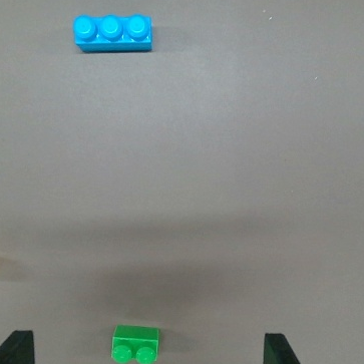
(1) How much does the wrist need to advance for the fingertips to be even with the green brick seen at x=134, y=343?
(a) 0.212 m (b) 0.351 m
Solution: b
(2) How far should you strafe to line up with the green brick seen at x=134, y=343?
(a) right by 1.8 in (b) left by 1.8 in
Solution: b
